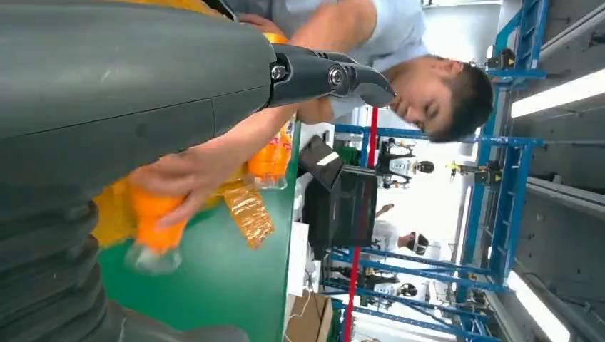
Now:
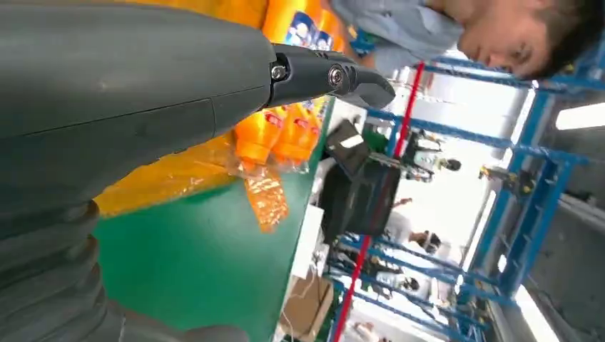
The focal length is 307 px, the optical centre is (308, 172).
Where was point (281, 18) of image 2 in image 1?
hidden
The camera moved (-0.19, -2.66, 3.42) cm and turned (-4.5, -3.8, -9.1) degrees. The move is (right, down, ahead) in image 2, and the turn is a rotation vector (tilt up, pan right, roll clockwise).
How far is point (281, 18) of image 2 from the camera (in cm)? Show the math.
In image 1: hidden, so can't triangulate
Depth by eye ≈ 47.9 cm
